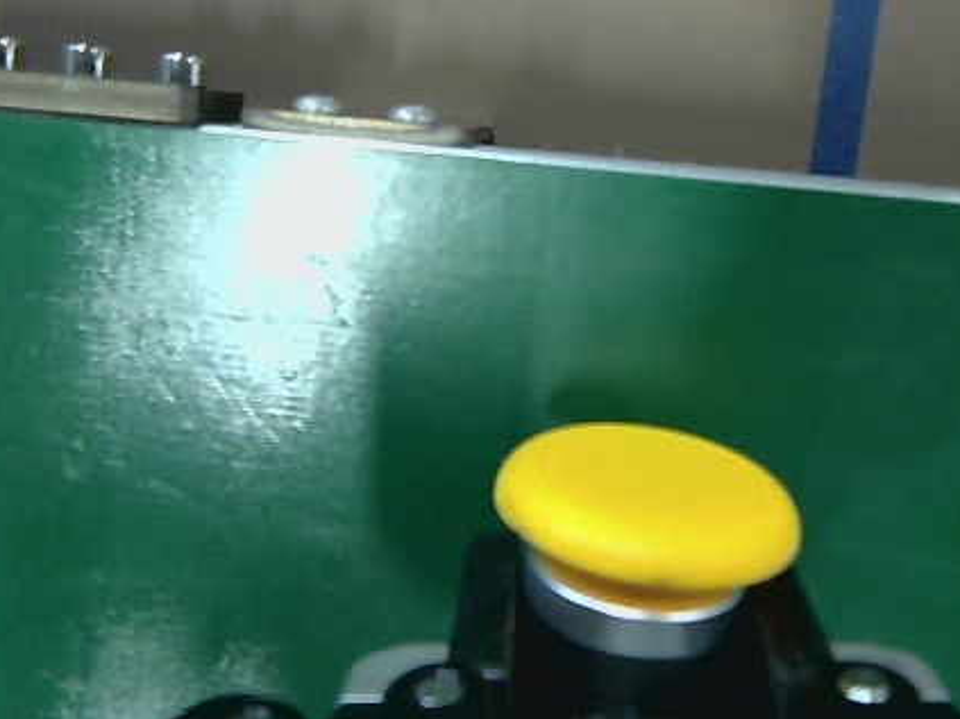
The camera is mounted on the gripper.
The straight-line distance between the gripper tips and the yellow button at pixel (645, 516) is 3 centimeters.
